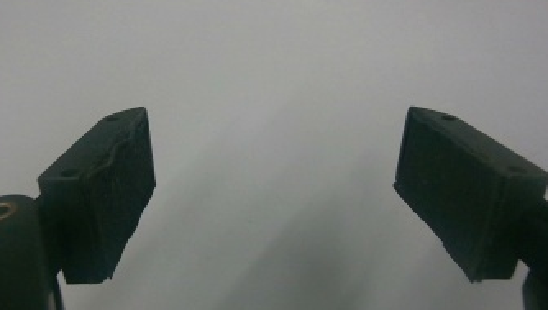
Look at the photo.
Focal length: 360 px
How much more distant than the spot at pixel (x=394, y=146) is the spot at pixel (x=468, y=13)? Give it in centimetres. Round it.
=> My estimate is 4 cm.
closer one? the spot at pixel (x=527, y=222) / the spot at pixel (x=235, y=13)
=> I'd say the spot at pixel (x=527, y=222).
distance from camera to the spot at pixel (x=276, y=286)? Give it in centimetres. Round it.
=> 13 cm.
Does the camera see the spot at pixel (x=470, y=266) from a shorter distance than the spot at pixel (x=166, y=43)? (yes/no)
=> yes
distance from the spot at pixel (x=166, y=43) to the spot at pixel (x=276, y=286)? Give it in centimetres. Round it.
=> Looks like 16 cm.
